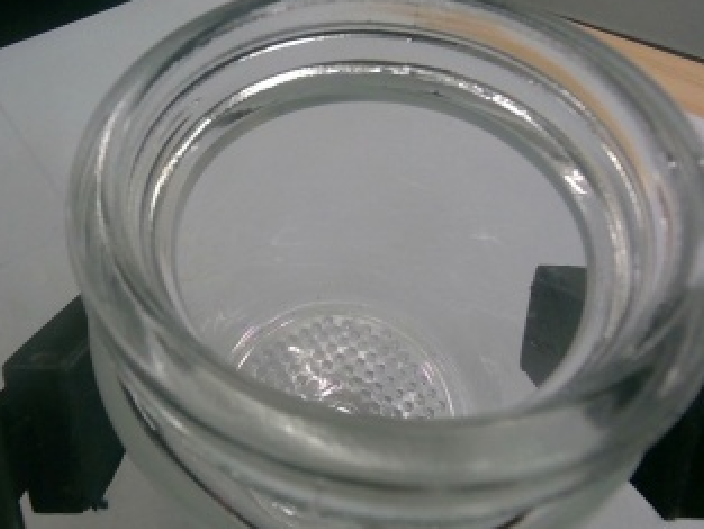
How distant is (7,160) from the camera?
27.3 centimetres

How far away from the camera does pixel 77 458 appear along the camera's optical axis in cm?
6.3

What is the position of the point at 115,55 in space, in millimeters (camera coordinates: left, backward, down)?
(177, -349, -157)

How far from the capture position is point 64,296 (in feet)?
0.694

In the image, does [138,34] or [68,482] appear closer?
[68,482]

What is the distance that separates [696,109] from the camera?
311 millimetres

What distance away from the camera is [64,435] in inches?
2.42

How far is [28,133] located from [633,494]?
0.355m

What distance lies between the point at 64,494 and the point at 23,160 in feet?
0.909

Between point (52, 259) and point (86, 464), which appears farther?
point (52, 259)

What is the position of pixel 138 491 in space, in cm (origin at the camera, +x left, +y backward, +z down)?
(7.3, -16.0, 7.7)

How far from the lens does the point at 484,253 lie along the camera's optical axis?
9.05 inches

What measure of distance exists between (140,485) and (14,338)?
92 mm

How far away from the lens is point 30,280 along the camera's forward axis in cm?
21.7

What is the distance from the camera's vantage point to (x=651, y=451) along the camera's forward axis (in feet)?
0.255

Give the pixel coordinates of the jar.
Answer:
(167, 374)
